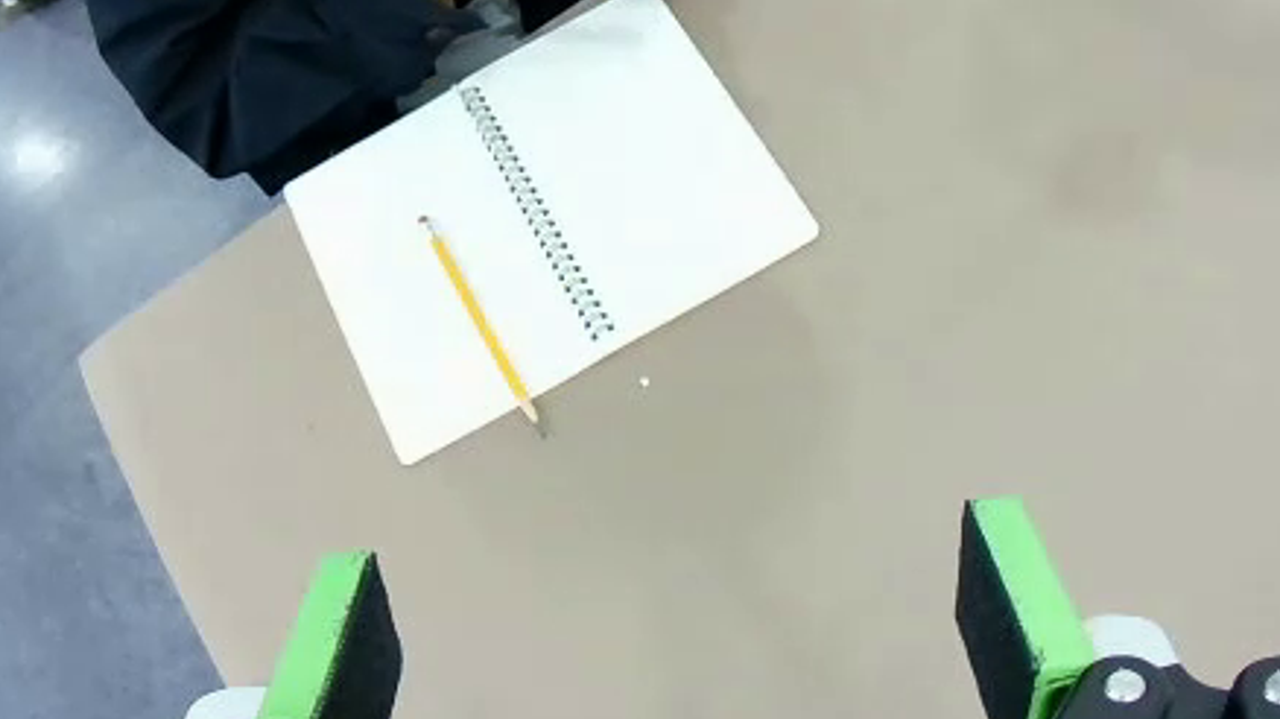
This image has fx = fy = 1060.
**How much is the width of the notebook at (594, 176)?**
27.9 centimeters

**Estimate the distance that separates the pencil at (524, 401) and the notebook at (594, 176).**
14.4 centimeters

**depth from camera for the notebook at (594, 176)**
64.4 centimeters

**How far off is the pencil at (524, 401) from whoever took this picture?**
59.9 centimeters

